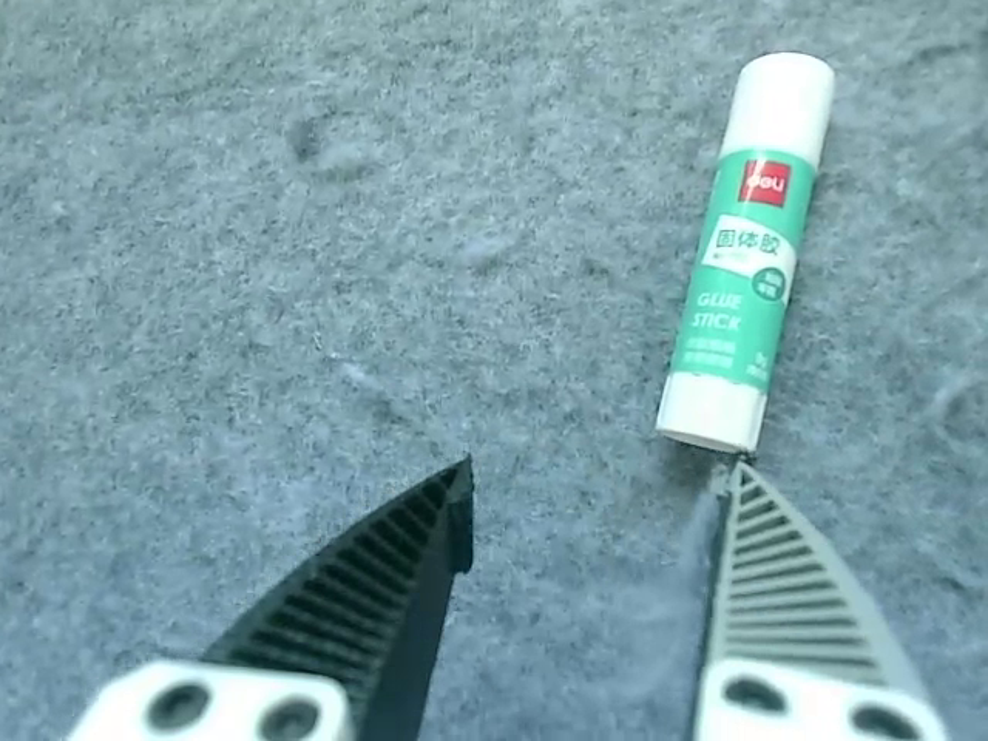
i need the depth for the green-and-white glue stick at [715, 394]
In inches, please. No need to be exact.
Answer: approx. 5 in
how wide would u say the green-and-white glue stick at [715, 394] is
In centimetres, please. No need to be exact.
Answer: approx. 2 cm
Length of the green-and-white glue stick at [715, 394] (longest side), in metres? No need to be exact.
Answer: approx. 0.08 m
